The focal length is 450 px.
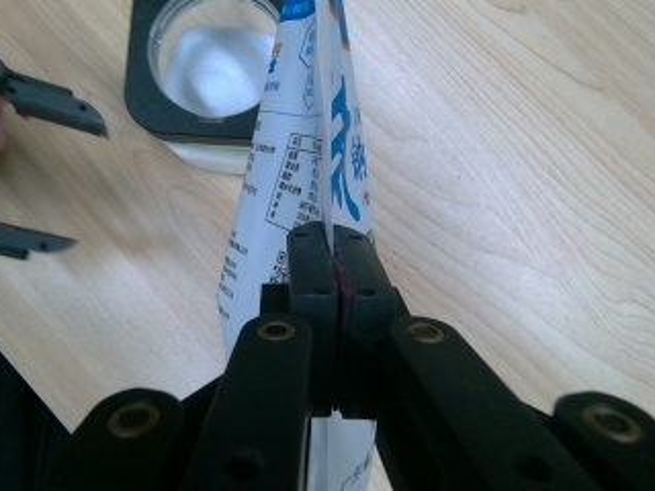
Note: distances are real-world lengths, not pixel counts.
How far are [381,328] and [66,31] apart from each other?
278mm

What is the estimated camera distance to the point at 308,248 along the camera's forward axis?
9.5cm

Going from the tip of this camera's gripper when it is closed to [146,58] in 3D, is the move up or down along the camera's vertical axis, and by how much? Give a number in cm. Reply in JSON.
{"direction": "up", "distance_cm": 8.2}

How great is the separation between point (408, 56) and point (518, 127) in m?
0.076

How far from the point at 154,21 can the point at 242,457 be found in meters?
0.180

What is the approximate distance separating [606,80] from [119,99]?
0.933 ft

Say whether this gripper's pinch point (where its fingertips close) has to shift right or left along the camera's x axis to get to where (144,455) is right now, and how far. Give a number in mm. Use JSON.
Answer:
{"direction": "left", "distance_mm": 19}

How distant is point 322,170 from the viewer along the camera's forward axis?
0.371 ft

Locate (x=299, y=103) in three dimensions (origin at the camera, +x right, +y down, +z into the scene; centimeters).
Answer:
(-0.7, -3.7, 11.6)

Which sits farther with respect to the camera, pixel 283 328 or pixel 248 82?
pixel 248 82

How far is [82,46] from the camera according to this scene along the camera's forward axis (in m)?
0.251

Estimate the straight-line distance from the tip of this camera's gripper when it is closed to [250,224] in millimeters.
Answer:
34

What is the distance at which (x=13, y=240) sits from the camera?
0.168m

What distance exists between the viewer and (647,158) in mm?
272

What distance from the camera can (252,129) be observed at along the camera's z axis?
17.5 cm

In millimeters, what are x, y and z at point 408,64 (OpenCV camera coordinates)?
(46, -106, 264)

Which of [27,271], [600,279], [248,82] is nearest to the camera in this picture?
[248,82]

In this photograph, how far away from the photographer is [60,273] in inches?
9.72

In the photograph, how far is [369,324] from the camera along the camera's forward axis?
78 mm

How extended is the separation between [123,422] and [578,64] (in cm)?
30.4

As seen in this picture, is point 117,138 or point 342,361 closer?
point 342,361

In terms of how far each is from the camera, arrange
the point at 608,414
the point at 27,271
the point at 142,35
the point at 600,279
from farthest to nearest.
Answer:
the point at 600,279, the point at 27,271, the point at 142,35, the point at 608,414

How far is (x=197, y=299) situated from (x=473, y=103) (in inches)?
7.73

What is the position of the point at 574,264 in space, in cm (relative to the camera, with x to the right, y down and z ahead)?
(14.1, 1.1, 26.8)

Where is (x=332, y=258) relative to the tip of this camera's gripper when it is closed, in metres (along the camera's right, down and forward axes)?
(0.002, -0.004, -0.019)

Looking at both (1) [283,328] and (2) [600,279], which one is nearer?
(1) [283,328]

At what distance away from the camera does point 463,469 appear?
50 millimetres
